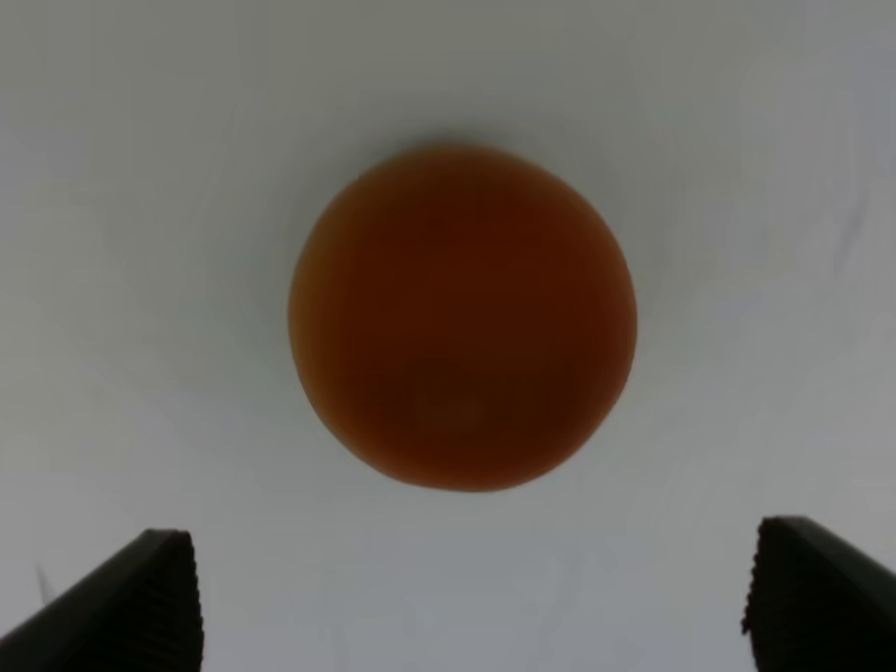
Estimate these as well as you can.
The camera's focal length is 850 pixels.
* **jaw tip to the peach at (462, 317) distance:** 4 centimetres
